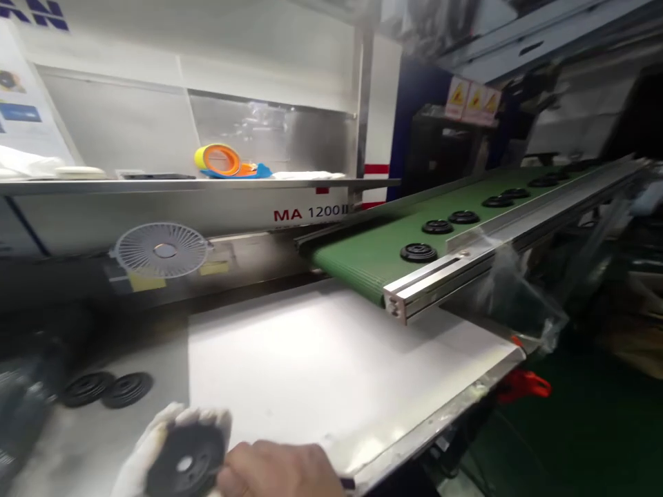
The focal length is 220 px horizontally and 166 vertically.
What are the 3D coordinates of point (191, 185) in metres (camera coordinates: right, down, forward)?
(-0.339, -0.204, 0.497)

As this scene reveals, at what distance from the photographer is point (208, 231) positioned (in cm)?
63.4

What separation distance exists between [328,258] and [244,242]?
27.5 cm

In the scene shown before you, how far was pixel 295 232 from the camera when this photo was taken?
0.806m

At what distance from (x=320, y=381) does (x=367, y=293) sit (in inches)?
8.10

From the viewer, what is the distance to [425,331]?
1.582 feet

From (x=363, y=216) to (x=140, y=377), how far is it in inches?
27.18

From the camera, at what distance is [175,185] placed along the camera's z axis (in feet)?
1.620

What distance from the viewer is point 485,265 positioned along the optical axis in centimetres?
42.4

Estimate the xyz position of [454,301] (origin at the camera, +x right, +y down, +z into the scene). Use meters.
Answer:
(0.326, 0.185, 0.609)

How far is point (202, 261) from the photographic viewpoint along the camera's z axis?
1.448 ft

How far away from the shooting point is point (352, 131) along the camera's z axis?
25.33 inches

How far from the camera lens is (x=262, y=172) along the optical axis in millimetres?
502

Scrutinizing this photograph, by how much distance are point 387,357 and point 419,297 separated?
0.194 metres

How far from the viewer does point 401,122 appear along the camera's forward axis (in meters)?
0.836

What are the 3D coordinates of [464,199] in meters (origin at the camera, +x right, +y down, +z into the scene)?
(0.422, -0.206, 0.721)

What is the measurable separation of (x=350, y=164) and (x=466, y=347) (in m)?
0.683
